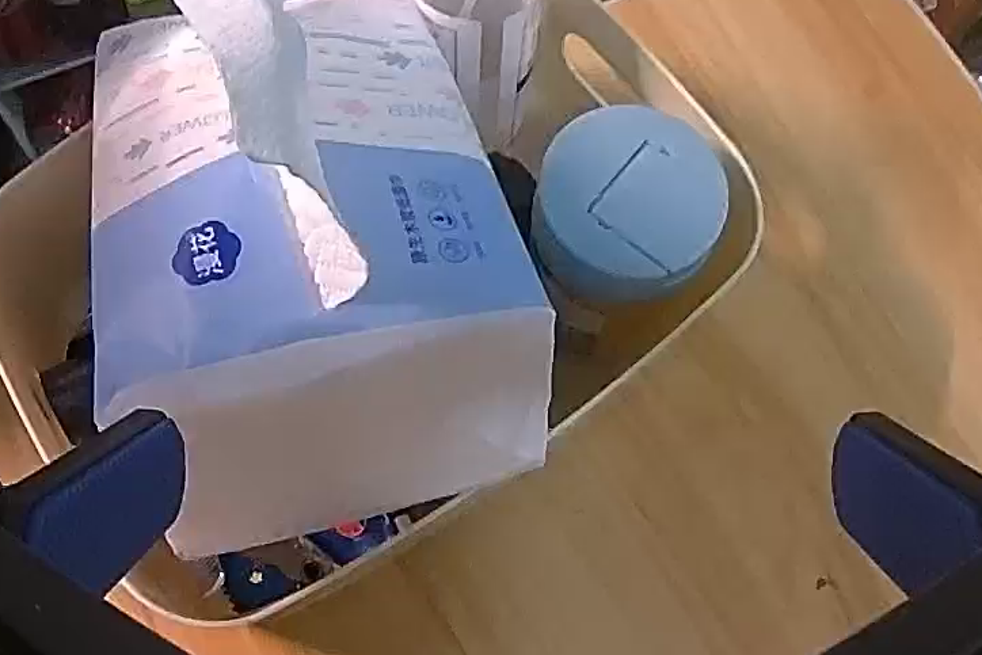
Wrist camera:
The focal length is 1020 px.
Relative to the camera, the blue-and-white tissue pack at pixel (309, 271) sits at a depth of 17.4 cm.
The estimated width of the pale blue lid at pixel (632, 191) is 4.5 cm.
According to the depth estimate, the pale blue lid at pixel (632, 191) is 23.6 cm from the camera.
